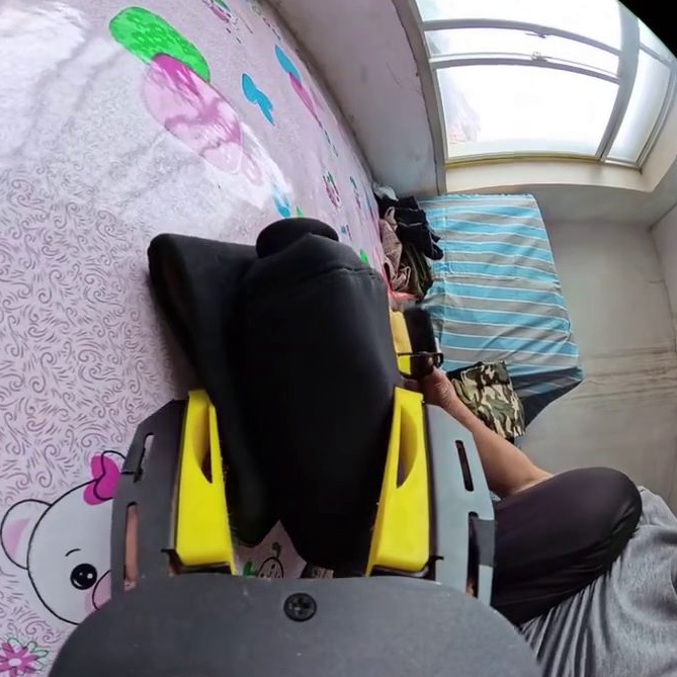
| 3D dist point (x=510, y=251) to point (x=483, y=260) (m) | 0.224 |
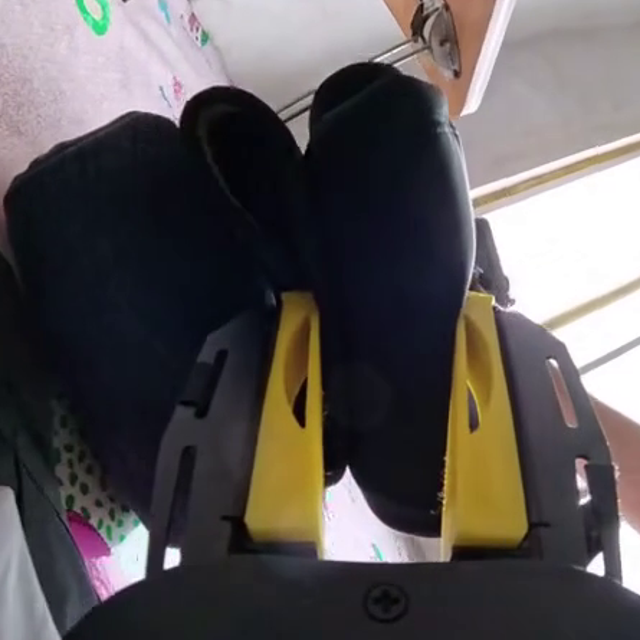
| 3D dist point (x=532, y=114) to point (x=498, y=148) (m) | 0.279 |
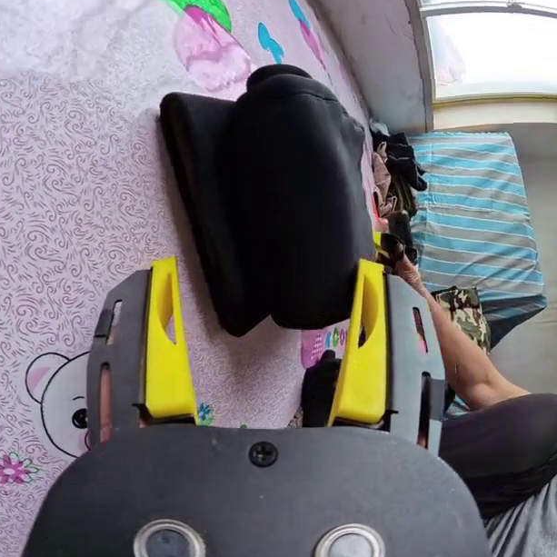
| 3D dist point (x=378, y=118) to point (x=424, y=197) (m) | 0.735 |
